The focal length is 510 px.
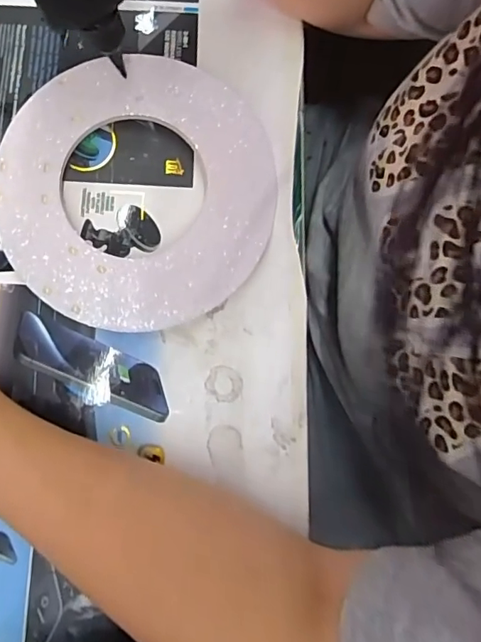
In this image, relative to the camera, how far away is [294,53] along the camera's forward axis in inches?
14.72

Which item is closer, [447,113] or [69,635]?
[447,113]

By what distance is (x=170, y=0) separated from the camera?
13.93 inches

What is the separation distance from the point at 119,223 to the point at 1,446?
0.527 feet

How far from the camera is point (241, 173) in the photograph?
0.353 metres

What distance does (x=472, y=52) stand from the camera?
0.283 meters

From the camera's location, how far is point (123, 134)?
35.0cm

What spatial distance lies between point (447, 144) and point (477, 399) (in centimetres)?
13.5

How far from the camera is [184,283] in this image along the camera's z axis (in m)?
0.344

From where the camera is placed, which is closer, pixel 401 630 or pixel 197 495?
pixel 401 630

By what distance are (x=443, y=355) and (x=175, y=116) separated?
0.219 metres

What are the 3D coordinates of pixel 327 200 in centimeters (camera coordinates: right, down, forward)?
(7.7, -11.8, 48.9)

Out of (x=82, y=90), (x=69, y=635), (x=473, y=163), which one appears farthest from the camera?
(x=69, y=635)

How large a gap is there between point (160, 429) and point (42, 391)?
8.2cm

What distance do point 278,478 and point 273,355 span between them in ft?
0.250

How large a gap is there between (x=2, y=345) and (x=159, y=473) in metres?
0.130

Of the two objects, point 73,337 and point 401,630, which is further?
point 73,337

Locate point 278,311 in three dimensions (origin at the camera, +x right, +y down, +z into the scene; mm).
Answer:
(22, -13, 378)

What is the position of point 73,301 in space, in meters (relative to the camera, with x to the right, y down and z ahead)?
(-0.111, -0.015, 0.329)

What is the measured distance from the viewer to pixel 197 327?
1.201 feet

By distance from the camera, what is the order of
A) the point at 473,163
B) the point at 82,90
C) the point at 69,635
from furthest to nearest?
the point at 69,635
the point at 82,90
the point at 473,163

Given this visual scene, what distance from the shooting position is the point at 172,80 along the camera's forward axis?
1.110 feet

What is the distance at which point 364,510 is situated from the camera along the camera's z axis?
0.486m
